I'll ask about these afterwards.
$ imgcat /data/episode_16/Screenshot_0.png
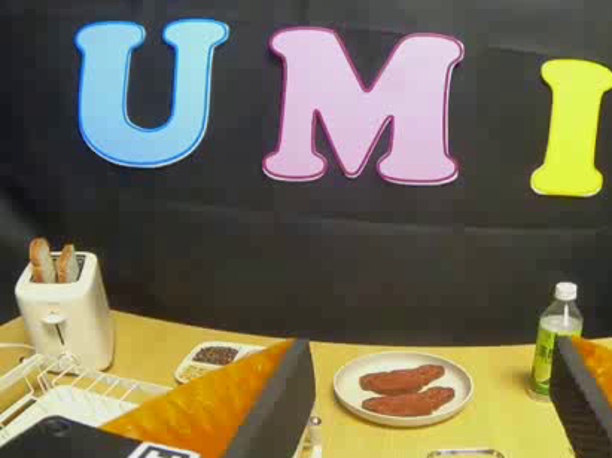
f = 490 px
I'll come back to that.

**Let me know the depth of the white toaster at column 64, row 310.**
Approx. 614 millimeters

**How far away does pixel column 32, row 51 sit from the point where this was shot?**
Approx. 811 millimeters

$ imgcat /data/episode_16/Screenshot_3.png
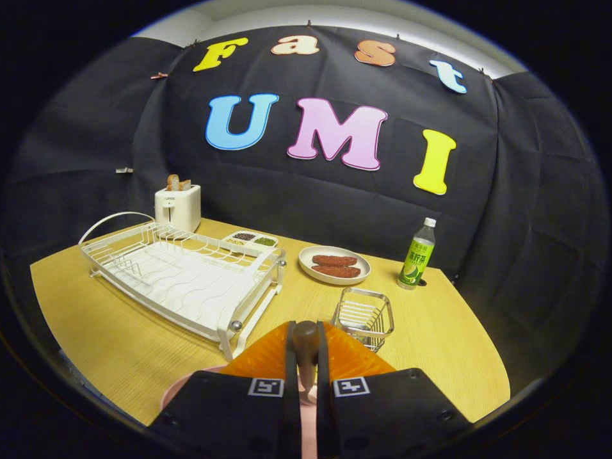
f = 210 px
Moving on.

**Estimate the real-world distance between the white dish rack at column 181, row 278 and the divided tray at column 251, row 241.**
Approx. 257 millimeters

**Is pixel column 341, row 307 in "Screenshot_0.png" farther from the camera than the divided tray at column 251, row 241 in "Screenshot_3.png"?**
Yes

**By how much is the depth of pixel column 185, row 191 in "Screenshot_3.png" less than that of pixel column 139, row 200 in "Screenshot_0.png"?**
309 millimeters

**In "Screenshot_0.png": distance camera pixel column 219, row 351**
Approx. 755 millimeters

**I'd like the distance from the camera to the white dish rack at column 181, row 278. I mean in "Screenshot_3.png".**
Approx. 372 millimeters

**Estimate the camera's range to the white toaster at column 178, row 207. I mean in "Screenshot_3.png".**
Approx. 508 millimeters

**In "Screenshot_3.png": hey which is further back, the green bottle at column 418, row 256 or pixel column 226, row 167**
Pixel column 226, row 167

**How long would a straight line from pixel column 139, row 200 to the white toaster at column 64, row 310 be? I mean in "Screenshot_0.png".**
Approx. 305 millimeters

